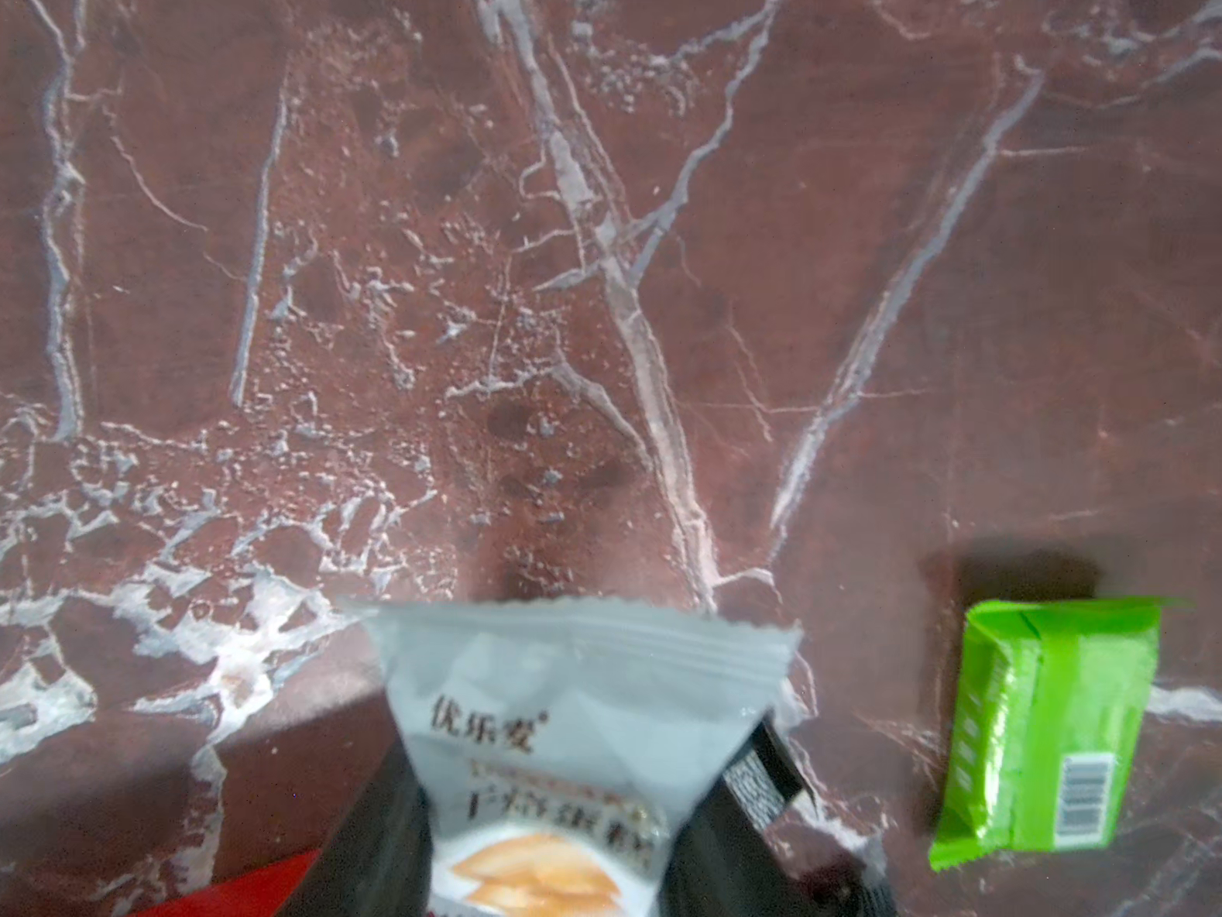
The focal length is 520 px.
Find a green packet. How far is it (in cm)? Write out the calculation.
Pixel: (1056, 663)
Opposite edges: (1028, 849), (1068, 601)
Span in the image = sqrt((1068 - 1028)**2 + (849 - 601)**2) = 251 px
Real span ~ 7.0 cm
Depth = focal length * real span / span in the image = 520 * 7.0 / 251 = 14.5 cm
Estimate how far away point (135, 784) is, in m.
0.148
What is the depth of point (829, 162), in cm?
12.0
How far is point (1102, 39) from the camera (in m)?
0.117
